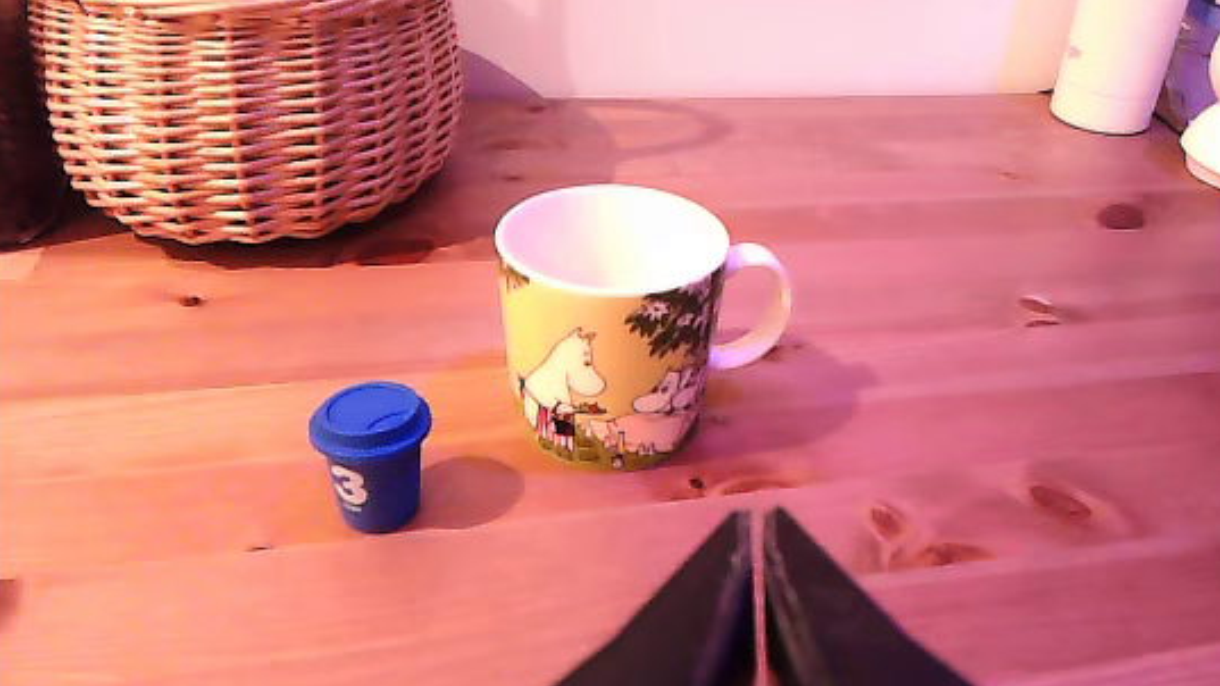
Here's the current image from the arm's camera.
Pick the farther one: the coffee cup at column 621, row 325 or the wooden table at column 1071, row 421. the wooden table
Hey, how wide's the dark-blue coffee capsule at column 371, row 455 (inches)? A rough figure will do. 1 in
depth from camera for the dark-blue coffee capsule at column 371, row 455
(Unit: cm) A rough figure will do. 31 cm
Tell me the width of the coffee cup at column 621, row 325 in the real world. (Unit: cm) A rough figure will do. 11 cm
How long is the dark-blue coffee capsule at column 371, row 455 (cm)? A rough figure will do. 5 cm
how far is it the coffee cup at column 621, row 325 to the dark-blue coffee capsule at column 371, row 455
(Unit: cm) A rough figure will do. 9 cm
